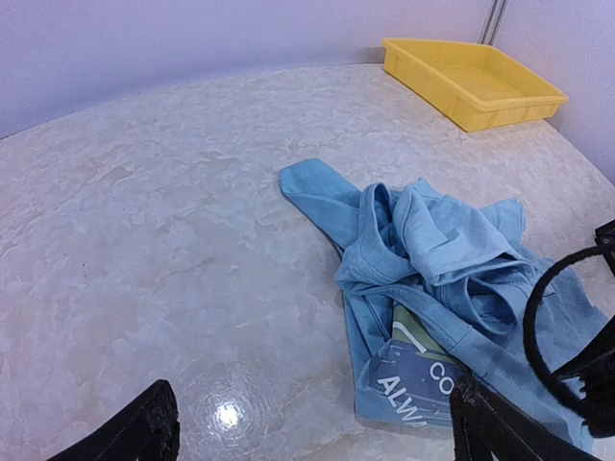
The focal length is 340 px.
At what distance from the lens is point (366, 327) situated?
0.233m

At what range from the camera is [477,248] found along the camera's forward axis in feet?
0.684

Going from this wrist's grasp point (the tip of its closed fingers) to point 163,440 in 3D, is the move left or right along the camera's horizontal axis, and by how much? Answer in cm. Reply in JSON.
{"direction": "left", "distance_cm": 4.5}

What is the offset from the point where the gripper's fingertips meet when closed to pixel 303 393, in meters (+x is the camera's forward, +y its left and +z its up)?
(0.122, 0.005, -0.061)

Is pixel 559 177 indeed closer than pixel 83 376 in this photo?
No

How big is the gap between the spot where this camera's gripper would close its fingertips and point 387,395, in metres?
0.113

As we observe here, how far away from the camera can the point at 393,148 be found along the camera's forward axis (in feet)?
1.350

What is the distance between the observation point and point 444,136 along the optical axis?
44.9 centimetres

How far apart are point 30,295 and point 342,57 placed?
2.064 feet

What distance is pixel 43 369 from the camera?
0.635 ft

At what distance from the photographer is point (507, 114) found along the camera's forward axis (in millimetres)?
479

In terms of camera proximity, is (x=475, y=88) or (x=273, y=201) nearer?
(x=273, y=201)

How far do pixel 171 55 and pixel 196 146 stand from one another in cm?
21.8

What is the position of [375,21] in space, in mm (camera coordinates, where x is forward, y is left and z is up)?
(563, -129, 405)

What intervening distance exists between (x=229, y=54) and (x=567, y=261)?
580mm

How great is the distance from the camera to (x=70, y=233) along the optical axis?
0.278m

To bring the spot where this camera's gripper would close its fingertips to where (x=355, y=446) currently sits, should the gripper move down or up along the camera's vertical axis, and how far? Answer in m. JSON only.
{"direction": "down", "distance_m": 0.093}

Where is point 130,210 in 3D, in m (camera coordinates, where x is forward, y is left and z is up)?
(0.305, 0.176, 0.020)

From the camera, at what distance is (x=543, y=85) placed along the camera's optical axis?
58.3 centimetres

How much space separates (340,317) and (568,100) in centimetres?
72.9

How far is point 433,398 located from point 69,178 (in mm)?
418

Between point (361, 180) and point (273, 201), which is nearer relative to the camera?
point (273, 201)

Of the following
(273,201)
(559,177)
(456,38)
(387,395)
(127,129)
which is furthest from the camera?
(456,38)

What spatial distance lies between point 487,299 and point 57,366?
0.322m

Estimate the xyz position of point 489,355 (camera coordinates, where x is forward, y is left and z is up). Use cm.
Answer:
(18.5, -11.5, -7.9)

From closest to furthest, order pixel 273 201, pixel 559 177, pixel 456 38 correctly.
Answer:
pixel 273 201 → pixel 559 177 → pixel 456 38

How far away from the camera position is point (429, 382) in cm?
18.6
